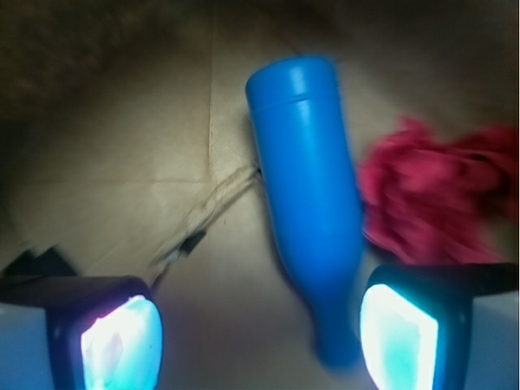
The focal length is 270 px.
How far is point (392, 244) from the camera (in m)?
0.099
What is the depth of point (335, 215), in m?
0.093
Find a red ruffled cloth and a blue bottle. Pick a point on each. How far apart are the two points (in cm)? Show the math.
Red ruffled cloth: pixel (431, 192), depth ≈ 8.9 cm
Blue bottle: pixel (293, 93), depth ≈ 9.3 cm
Gap in the image plane ≈ 5.8 cm
Depth gap = 9.3 - 8.9 = 0.4 cm
Straight-line distance = sqrt(gap in the image plane^2 + depth gap^2) = sqrt(5.8^2 + 0.4^2) = 5.8 cm
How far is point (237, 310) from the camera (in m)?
0.113
